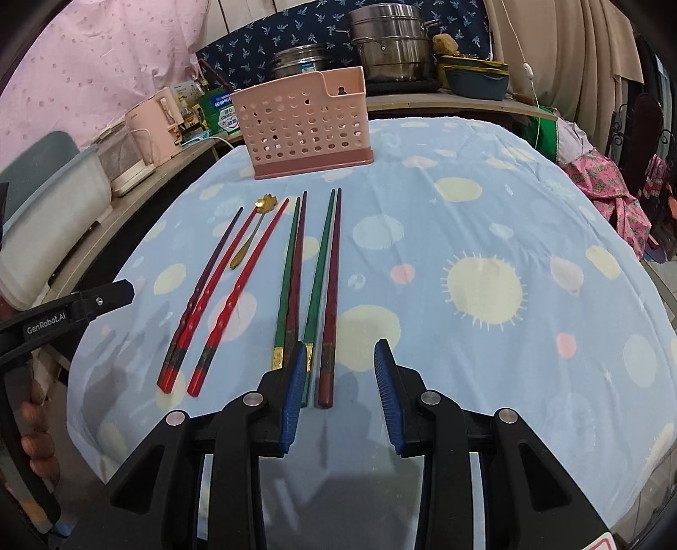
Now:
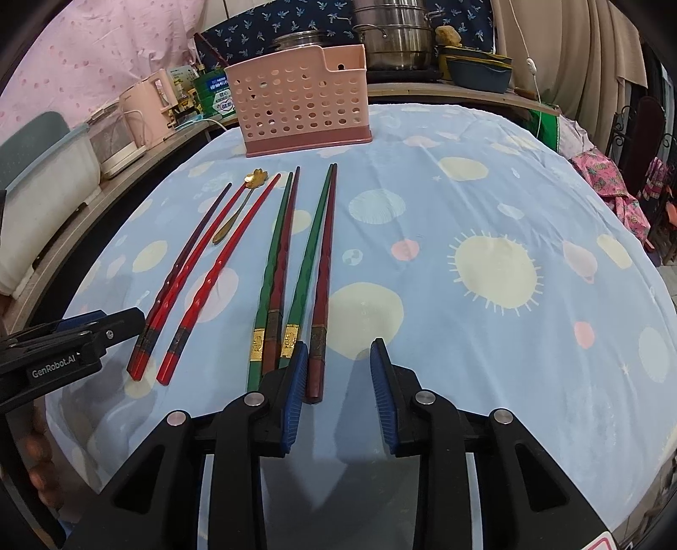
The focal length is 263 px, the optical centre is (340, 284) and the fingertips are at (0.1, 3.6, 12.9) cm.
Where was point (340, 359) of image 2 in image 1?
[347, 372]
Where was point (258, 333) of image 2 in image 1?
[278, 350]
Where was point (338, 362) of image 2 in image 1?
[346, 375]
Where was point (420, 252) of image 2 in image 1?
[416, 275]
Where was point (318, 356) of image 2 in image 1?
[328, 370]
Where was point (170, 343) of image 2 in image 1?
[198, 361]
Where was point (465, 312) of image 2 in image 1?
[454, 329]
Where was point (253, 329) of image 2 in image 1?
[273, 347]
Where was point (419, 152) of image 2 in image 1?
[417, 173]
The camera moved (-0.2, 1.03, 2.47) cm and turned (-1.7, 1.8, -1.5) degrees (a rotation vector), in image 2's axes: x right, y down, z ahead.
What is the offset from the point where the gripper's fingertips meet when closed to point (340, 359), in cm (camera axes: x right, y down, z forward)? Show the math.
Same point in image 1: (347, 372)
Lens distortion: small
Without the rotation = (347, 372) rotated by (1.7, -1.8, 1.5) degrees = (337, 363)
Disparity in y = 363 - 359 = 4 px, too small to triangulate
Estimated depth ≈ 12.6 cm
Right of the camera = (x - centre x) · depth / focal length = (340 - 340) · 12.6 / 263 = 0.0 cm
Down from the camera = (y - centre y) · depth / focal length = (359 - 284) · 12.6 / 263 = 3.6 cm
From the fingertips = (right, down, depth) - fingertips = (0.0, 3.6, 12.6) - (0.1, 3.6, 12.9) = (-0.1, 0.0, -0.3) cm
Is that point where the fingertips would close? yes
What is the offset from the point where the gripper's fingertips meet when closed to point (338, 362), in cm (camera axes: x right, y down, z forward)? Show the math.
Same point in image 1: (346, 375)
Lens distortion: small
Without the rotation = (346, 375) rotated by (1.7, -1.8, 1.5) degrees = (335, 366)
Disparity in y = 366 - 362 = 4 px, too small to triangulate
Estimated depth ≈ 12.5 cm
Right of the camera = (x - centre x) · depth / focal length = (338 - 340) · 12.5 / 263 = -0.1 cm
Down from the camera = (y - centre y) · depth / focal length = (362 - 284) · 12.5 / 263 = 3.7 cm
From the fingertips = (right, down, depth) - fingertips = (-0.1, 3.7, 12.5) - (0.1, 3.6, 12.9) = (-0.2, 0.1, -0.4) cm
Is that point where the fingertips would close? yes
